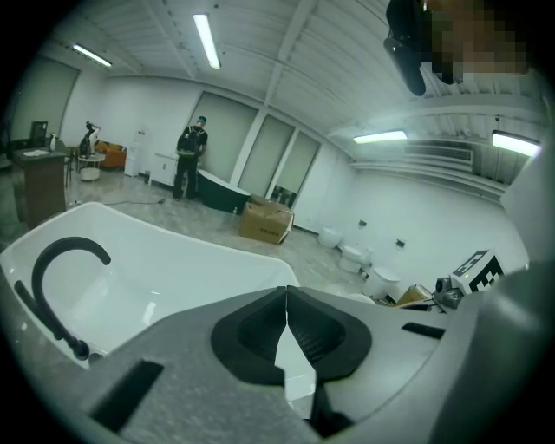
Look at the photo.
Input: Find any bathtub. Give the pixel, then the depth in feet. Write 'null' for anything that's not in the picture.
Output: (174,252), 2.0ft
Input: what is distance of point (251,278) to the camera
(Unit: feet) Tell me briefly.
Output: The camera is 2.7ft from point (251,278).
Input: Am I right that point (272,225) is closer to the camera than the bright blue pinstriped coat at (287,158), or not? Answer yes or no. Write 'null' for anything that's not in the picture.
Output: null
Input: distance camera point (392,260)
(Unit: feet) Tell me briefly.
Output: Around 7.3ft.
